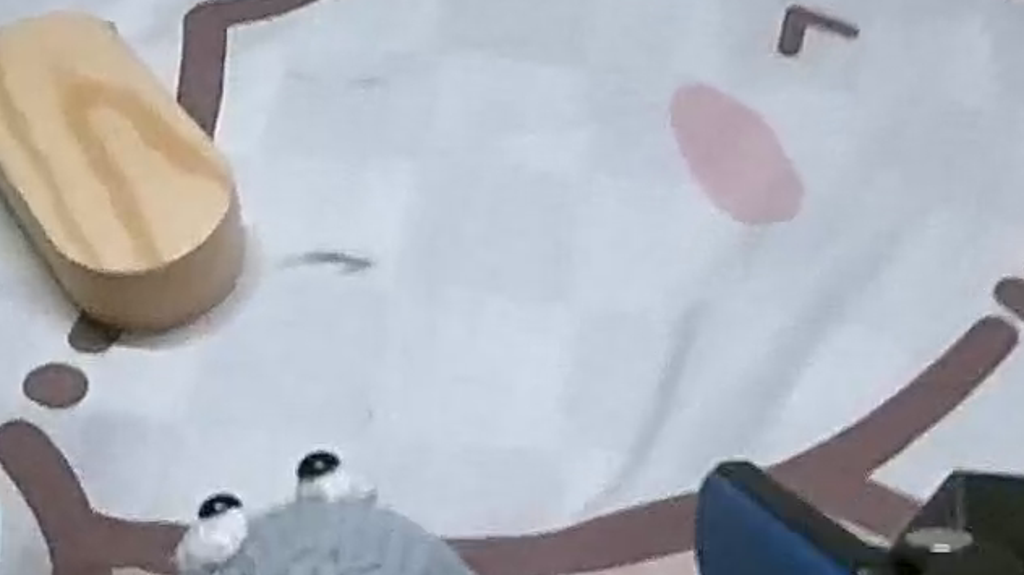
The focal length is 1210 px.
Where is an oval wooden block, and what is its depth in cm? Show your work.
Pixel: (109, 177)
Endpoints: (21, 226), (186, 114)
Size in pixels = sqrt((186 - 21)**2 + (226 - 114)**2) = 199 px
Physical size ~ 4.6 cm
Distance from the camera = focal length * physical size / size in pixels = 1210 * 4.6 / 199 = 28.0 cm
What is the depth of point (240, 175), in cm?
29.3
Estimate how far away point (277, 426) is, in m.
0.25
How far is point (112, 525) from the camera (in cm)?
23.4
